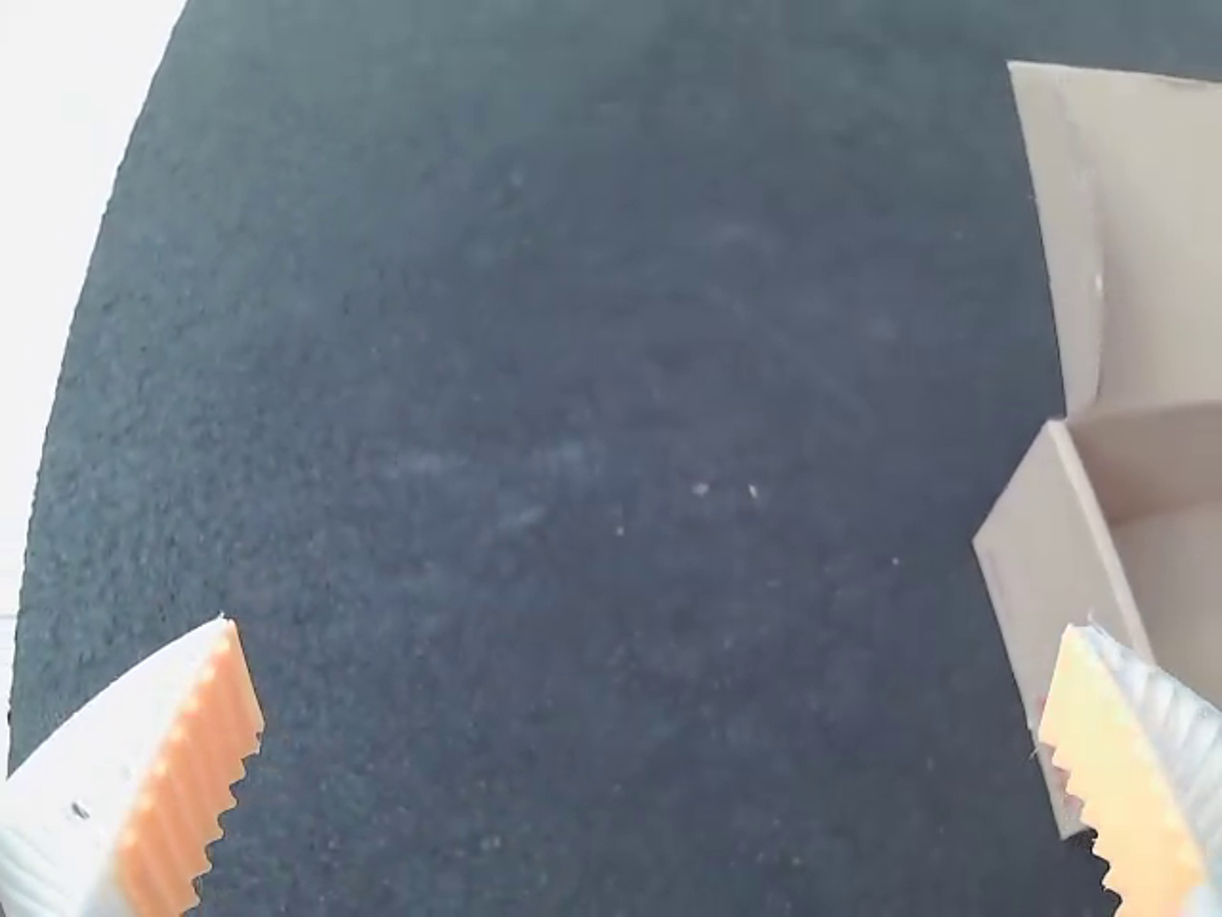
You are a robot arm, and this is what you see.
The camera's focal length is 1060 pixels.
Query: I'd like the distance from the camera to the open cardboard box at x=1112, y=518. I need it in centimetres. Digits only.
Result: 40.1
